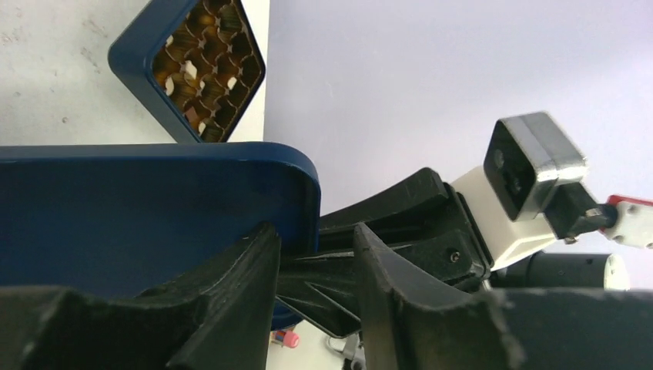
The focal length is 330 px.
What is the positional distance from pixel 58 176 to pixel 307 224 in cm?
10.5

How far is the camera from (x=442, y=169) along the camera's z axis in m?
0.699

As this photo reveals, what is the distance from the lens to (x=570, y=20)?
523mm

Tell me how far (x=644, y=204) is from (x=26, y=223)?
0.271 m

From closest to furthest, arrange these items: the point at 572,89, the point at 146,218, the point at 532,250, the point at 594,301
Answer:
the point at 594,301 < the point at 146,218 < the point at 532,250 < the point at 572,89

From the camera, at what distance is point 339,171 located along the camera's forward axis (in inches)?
30.69

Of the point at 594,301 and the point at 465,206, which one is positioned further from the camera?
the point at 465,206

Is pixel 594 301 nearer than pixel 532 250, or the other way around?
pixel 594 301

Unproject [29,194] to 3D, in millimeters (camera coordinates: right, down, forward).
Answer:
(-124, 2, 138)

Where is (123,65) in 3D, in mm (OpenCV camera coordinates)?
(-219, -134, 359)

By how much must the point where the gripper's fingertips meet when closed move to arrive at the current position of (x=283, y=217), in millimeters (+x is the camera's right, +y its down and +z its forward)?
(-14, -4, 7)

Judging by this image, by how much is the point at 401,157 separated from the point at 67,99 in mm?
572

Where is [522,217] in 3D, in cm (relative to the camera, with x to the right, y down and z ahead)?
(9.9, 1.4, 16.5)

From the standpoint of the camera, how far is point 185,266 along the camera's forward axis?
0.173m

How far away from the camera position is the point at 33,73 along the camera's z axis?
0.996 ft

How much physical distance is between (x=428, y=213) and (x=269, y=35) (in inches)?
24.49

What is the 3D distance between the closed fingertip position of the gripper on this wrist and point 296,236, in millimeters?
21

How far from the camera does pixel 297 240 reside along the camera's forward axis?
0.171 metres

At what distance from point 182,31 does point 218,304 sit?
425 mm

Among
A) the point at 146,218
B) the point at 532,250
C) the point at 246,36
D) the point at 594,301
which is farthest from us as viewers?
the point at 246,36

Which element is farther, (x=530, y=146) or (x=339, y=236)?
(x=339, y=236)

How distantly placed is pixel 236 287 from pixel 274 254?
54mm

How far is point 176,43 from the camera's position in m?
0.414

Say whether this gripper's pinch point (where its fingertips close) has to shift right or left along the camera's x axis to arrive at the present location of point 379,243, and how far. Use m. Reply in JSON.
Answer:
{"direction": "right", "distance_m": 0.023}

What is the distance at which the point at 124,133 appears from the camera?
1.340 ft

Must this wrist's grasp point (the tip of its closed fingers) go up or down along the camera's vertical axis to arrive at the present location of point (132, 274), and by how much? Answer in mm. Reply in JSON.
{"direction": "down", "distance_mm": 28}

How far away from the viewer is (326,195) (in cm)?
81.7
